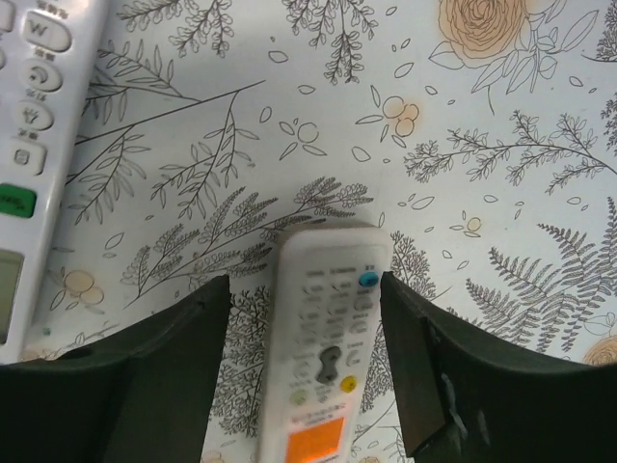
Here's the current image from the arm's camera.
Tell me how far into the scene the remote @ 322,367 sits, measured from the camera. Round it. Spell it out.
sixteen centimetres
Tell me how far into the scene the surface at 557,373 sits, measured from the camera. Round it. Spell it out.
four centimetres
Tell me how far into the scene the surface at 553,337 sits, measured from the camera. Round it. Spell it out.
twenty-three centimetres
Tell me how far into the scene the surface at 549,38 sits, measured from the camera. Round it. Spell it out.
sixteen centimetres
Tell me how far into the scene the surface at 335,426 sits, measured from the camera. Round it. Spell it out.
eighteen centimetres
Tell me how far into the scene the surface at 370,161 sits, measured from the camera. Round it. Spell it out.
sixteen centimetres
